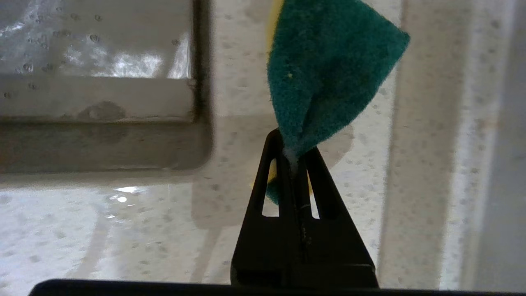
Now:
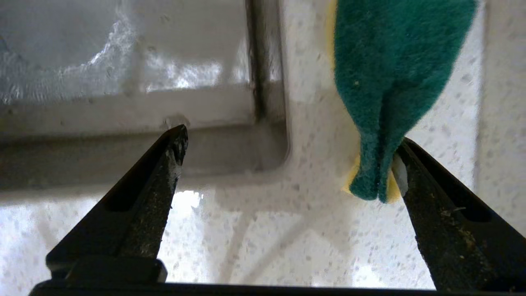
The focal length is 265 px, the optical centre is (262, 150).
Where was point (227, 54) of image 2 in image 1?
[167, 45]
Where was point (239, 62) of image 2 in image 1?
[180, 55]
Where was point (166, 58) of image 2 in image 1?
[97, 41]
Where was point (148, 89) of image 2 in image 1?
[72, 73]
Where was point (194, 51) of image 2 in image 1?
[131, 38]
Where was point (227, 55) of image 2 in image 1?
[167, 46]
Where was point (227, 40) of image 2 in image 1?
[169, 31]
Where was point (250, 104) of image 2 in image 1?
[189, 101]
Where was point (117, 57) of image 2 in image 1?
[35, 32]
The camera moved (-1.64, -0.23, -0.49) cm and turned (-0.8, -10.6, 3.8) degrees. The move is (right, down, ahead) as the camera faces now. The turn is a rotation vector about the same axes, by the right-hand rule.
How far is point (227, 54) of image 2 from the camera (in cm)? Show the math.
Match in image 1: (167, 45)
Lens distortion: small
With the camera's turn undone = (167, 45) rotated by (0.8, 10.6, -3.8) degrees = (213, 51)
Shift in x = 213 - 227 = -14 px
Pixels from centre = 213 - 262 = -49 px
Depth = (focal length * move right - pixels from centre * move ahead) / shift = (265 * (-1.64) - (-49) * (-0.49)) / (-14) = (-434.6 - 24.01) / (-14) = -458.61 / (-14) = 32.8 cm
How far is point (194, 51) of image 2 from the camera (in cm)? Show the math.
Match in image 1: (131, 38)
Lens distortion: small
With the camera's turn undone = (131, 38) rotated by (0.8, 10.6, -3.8) degrees = (180, 49)
Shift in x = 180 - 194 = -14 px
Pixels from centre = 180 - 262 = -82 px
Depth = (focal length * move right - pixels from centre * move ahead) / shift = (265 * (-1.64) - (-82) * (-0.49)) / (-14) = (-434.6 - 40.18) / (-14) = -474.78 / (-14) = 33.9 cm
